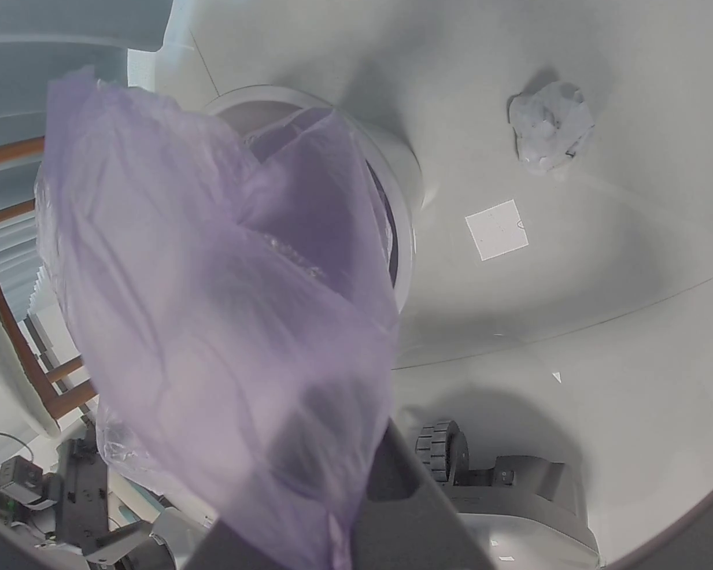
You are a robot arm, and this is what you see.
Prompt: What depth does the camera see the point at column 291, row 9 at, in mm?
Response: 287 millimeters

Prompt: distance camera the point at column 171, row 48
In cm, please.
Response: 36.4 centimeters

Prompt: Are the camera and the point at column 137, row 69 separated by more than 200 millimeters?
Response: Yes

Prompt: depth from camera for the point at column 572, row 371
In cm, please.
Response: 40.5 centimeters

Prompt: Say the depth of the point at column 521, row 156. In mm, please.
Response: 297 millimeters

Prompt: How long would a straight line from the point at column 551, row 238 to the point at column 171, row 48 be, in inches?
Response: 26.3 inches

